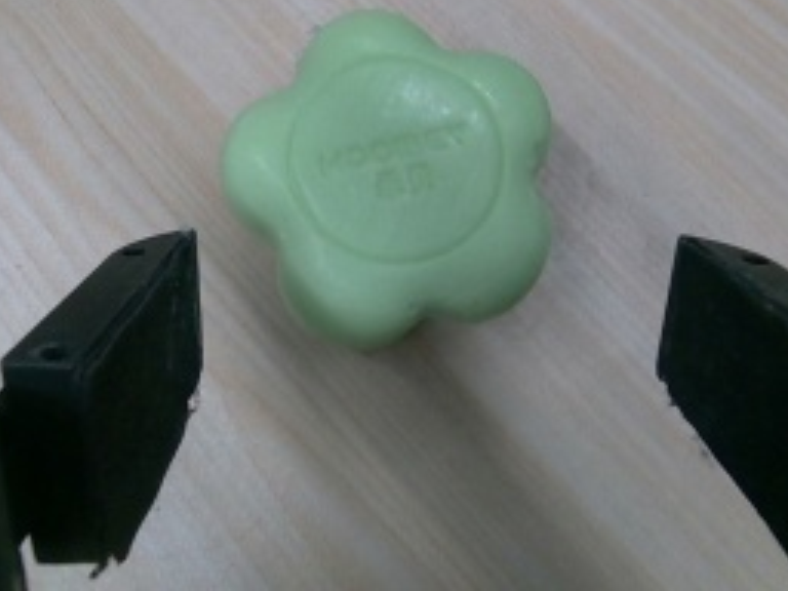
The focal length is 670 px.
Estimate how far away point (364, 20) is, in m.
0.13
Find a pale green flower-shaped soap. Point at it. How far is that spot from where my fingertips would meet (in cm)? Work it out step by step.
Where the fingertips would meet: at (418, 260), depth ≈ 11.2 cm
Pale green flower-shaped soap: at (383, 161), depth ≈ 12.1 cm
Forward = object depth − fingertip depth = 12.1 − 11.2 = 0.9 cm
Right of the fingertips ≈ -0.6 cm
Down from the fingertips ≈ -1.7 cm
Straight-line distance = √(forward² + right² + down²) = √(0.9² + (-0.6)² + (-1.7)²) = 2.0 cm
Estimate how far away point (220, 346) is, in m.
0.15
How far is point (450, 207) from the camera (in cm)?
11.9
